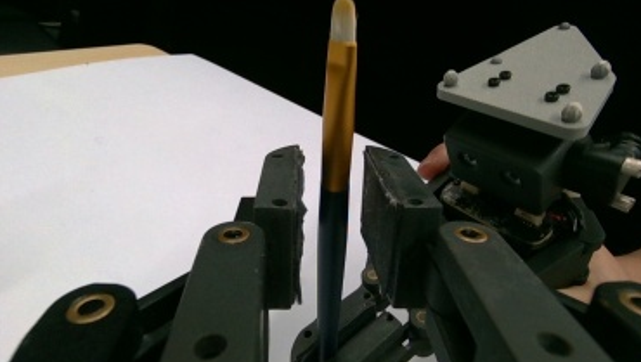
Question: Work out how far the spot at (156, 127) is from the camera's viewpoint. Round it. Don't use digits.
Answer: thirty-nine centimetres

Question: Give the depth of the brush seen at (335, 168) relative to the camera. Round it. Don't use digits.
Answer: nine centimetres

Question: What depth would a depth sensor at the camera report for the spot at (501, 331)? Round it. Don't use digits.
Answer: five centimetres

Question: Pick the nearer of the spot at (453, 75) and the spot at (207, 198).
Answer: the spot at (453, 75)

